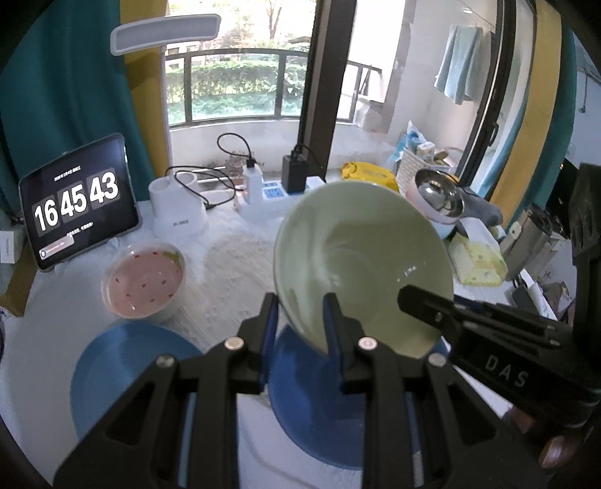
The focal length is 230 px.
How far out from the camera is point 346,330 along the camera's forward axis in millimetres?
88

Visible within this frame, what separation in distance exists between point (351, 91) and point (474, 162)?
1127 millimetres

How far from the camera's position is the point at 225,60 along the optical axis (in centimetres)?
110.2

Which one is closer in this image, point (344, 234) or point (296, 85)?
point (344, 234)

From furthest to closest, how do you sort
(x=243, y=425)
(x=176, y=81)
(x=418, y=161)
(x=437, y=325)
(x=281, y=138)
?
(x=281, y=138), (x=176, y=81), (x=418, y=161), (x=243, y=425), (x=437, y=325)

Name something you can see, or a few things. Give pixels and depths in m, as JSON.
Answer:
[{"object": "flat blue plate", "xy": [124, 376], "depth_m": 0.168}, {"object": "pink speckled bowl", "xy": [145, 280], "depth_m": 0.267}]

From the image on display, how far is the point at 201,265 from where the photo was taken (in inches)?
12.45

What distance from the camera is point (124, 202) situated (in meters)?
0.309

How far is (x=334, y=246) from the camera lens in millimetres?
178

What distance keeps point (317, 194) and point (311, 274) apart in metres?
0.058

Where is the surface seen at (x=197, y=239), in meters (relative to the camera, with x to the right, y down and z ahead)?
(-0.165, -0.005, 0.352)

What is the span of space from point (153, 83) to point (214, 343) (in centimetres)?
38.9

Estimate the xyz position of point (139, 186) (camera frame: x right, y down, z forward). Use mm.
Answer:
(-310, -109, 360)

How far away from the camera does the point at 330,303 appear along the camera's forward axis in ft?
0.350

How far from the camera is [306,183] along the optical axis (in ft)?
1.526

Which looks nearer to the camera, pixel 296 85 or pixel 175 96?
pixel 175 96

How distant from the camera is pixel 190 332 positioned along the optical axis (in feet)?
0.789

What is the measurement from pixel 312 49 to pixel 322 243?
20.02 inches
